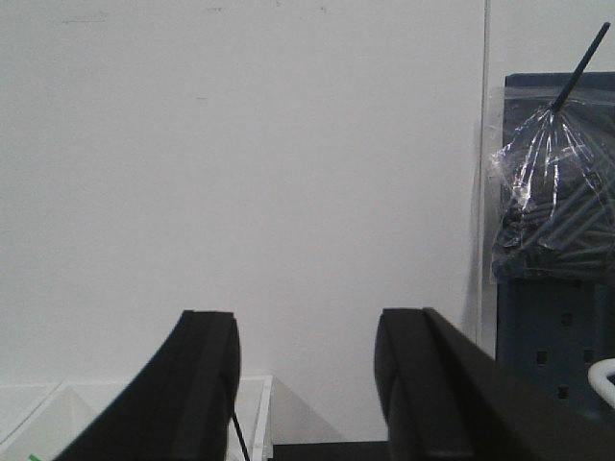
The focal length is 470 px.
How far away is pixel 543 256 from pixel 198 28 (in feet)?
1.807

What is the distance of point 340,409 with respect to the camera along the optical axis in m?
0.741

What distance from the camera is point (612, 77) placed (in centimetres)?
66.1

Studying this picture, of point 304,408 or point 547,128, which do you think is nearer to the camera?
point 547,128

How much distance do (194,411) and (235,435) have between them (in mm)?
619

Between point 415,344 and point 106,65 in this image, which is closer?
point 415,344

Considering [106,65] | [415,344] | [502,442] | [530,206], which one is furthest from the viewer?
[106,65]

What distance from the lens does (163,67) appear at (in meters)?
0.670

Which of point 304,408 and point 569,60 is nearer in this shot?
point 569,60

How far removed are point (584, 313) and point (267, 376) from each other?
0.473 m

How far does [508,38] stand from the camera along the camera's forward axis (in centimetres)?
66.7

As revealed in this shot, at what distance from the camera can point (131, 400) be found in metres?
0.080

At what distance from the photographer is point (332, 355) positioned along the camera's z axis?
2.391 ft

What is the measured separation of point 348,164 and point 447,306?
26.2cm

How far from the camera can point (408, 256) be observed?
710mm

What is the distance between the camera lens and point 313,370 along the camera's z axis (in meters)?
0.731

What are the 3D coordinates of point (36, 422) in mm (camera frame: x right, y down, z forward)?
(-353, 270, 630)

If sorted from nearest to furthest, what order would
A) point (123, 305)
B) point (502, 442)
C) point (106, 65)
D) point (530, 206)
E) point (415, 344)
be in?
point (502, 442), point (415, 344), point (530, 206), point (106, 65), point (123, 305)

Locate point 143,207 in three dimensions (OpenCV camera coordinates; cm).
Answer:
(-23.6, -1.3, 69.4)

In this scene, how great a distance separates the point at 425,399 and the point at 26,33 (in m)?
0.761

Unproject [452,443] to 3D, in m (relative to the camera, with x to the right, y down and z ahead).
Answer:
(0.022, 0.034, 0.072)

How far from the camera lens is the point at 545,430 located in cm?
6.7

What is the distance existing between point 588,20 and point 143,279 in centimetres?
73.3
